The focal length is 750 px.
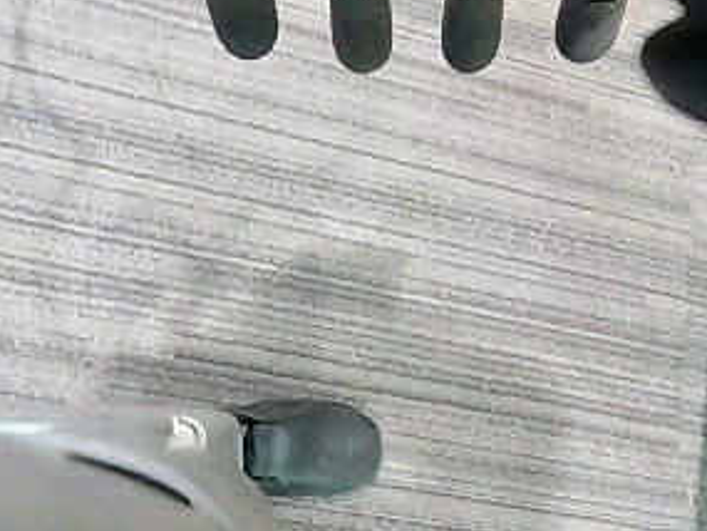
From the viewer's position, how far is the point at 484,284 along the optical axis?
0.60m

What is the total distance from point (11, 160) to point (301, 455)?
29.3cm

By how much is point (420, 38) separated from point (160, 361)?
1.075 ft

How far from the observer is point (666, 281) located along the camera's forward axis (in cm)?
62.5

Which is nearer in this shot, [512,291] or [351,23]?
[351,23]

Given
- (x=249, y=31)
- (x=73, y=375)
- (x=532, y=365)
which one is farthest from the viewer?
(x=532, y=365)

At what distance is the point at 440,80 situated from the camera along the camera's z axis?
61.9 cm

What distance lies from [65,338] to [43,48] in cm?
21.4

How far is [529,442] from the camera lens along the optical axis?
589 millimetres

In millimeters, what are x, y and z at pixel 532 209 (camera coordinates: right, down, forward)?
(151, -47, 616)

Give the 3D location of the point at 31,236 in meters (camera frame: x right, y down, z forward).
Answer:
(-0.223, -0.022, 0.556)

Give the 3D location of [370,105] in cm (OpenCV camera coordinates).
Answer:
(1.5, -13.1, 60.7)

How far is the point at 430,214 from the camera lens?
0.60 meters

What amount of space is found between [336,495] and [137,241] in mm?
231

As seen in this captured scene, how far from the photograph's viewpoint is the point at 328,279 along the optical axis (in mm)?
583

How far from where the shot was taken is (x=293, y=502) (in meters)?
0.56

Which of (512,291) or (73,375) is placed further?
(512,291)

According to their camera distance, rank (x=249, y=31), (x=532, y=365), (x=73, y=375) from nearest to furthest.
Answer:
(x=249, y=31) → (x=73, y=375) → (x=532, y=365)

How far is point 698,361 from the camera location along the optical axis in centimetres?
61.9

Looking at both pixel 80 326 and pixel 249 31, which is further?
pixel 80 326

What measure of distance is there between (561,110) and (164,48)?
1.092 feet

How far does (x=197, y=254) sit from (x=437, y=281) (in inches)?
7.24

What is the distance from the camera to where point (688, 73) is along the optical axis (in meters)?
0.06
